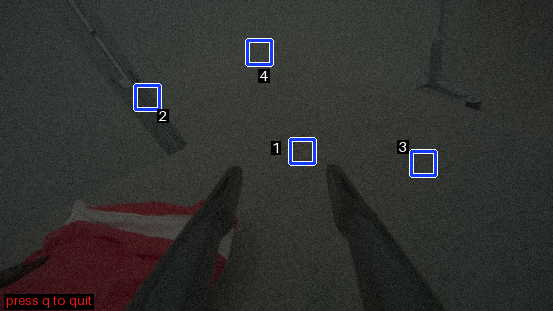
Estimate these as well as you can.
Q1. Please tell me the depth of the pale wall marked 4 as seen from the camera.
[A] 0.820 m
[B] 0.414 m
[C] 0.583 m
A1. [C]

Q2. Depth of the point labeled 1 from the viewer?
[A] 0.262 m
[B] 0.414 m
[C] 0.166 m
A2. [A]

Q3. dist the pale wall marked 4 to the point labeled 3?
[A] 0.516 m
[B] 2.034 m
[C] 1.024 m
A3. [A]

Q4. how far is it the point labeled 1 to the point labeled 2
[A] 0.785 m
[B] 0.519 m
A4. [B]

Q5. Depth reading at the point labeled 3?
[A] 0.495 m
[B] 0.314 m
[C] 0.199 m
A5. [C]

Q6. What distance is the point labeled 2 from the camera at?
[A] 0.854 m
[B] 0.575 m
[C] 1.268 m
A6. [B]

